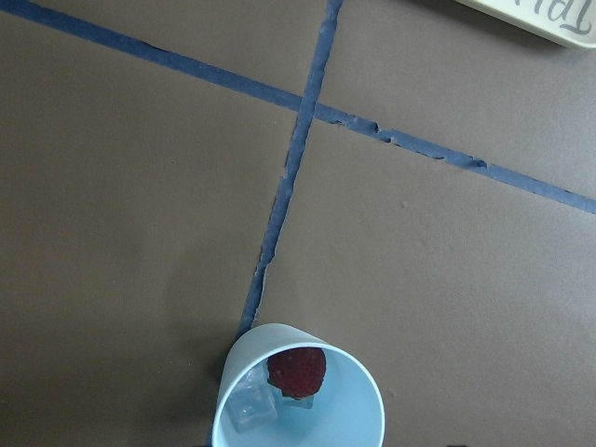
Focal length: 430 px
I need to know if the point at column 215, row 91 is closer than 7.4 inches to the camera.
Answer:
no
Give me the depth of the point at column 50, row 142.
Answer:
9.5 inches
which one is more distant the point at column 117, row 380 or the point at column 496, row 84
Answer:
the point at column 496, row 84
please estimate depth for the point at column 303, row 116
Answer:
10.7 inches
Distance of the point at column 388, row 337 from the lens?
Answer:
11.3 inches
Tell me how far into the scene the point at column 177, row 408 sits, measured from the camera.
Answer:
10.1 inches
what's the real distance the point at column 303, row 116 to the point at column 50, row 142
Answer:
5.7 inches
How far do you reckon the point at column 388, row 337 is from the point at column 496, row 84?
Answer:
7.5 inches
